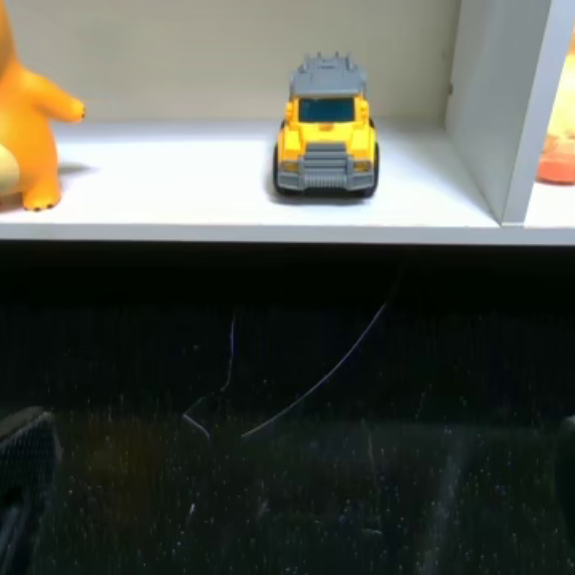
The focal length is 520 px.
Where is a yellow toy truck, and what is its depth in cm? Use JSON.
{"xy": [328, 150], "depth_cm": 29.3}
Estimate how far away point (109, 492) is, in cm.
26.1
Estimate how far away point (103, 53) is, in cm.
43.6
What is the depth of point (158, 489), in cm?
26.2
